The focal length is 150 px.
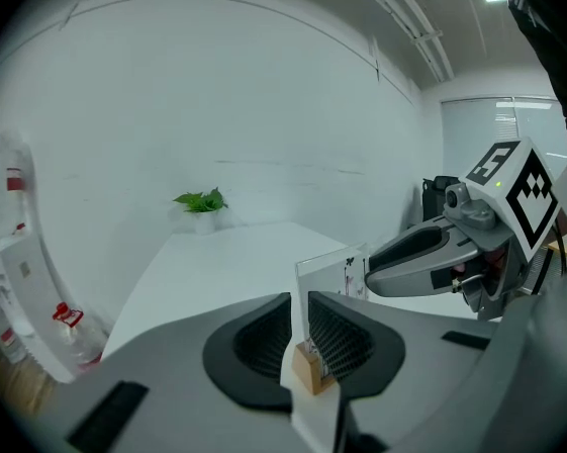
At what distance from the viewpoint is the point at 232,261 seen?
40.4 cm

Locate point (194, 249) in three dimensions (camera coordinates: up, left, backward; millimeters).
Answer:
(-74, 286, -459)

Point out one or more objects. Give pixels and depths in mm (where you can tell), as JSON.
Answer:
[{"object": "small potted plant", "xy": [204, 202], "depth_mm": 564}, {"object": "card", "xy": [325, 271]}]

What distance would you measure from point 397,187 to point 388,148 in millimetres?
400

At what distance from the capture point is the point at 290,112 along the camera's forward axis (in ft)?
2.254

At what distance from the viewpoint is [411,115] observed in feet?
3.803

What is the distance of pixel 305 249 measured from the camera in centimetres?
49.2

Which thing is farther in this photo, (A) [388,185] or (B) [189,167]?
(A) [388,185]

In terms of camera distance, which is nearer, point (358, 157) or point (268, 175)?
point (268, 175)

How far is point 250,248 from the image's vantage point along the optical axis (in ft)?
1.612

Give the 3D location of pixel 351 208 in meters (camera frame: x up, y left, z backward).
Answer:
(0.124, -0.476, -1.005)

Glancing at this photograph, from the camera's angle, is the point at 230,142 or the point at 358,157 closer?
the point at 230,142

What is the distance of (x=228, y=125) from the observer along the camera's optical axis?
597 mm

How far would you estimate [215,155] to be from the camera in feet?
1.996

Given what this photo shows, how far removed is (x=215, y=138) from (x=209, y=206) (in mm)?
308

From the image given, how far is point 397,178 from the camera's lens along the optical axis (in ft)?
3.916

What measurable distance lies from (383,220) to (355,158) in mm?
660

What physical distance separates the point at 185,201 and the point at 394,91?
6.538 feet
